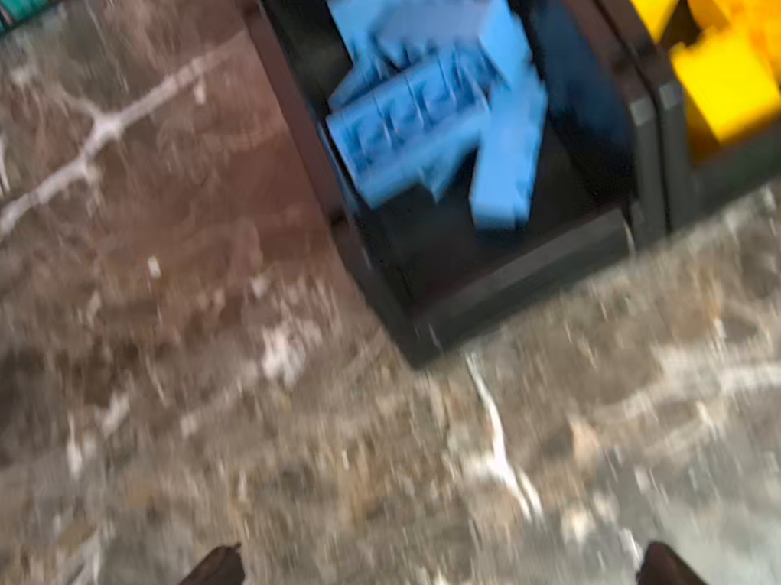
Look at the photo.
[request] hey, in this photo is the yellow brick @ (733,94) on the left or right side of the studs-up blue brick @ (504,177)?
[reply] Right.
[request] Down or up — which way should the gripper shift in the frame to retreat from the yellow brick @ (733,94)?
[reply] Down.
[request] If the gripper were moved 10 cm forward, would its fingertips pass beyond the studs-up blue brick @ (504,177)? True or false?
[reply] False.
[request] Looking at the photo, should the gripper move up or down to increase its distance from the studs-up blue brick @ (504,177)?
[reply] Down.
